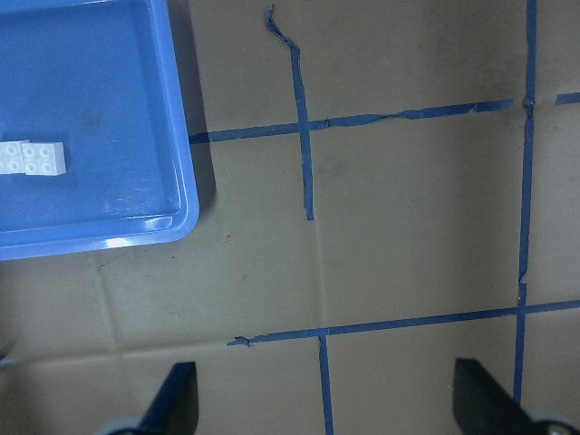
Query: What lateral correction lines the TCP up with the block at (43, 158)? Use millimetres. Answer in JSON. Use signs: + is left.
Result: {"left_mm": 264}
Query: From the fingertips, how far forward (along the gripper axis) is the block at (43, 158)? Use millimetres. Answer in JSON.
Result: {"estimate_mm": 272}
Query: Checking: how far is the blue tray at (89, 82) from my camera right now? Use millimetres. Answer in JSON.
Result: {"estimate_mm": 423}
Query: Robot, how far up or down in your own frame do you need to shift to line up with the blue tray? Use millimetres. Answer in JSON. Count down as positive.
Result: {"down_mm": -170}
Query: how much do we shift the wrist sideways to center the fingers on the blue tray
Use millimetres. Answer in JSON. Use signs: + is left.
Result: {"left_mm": 218}
